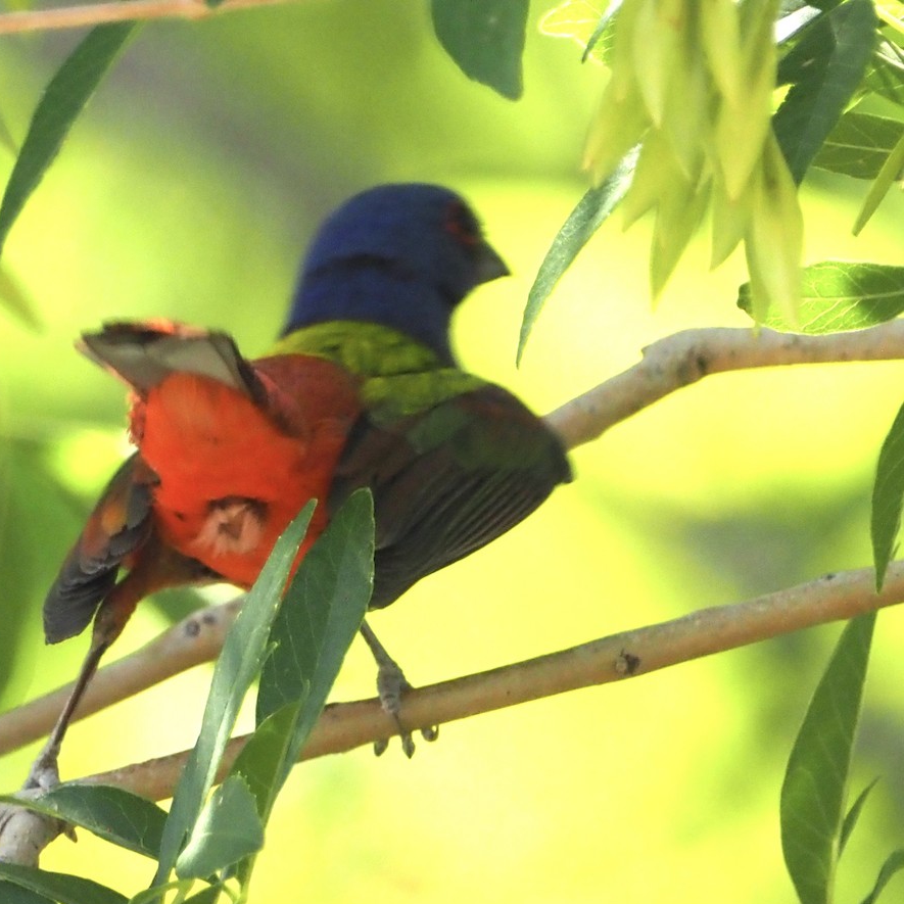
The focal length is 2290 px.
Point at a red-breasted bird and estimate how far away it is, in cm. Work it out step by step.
Position in the image: (314, 429)
Edge pixels: (44, 611), (505, 272)
Span in pixels = √((505 − 44)² + (611 − 272)²) = 572 px
Physical span ≈ 10.5 cm
Depth = focal length × physical span ÷ span in pixels = 2290 × 10.5 ÷ 572 = 42.0 cm
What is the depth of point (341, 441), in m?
0.421
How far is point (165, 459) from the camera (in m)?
0.408
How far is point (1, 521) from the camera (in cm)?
49.1
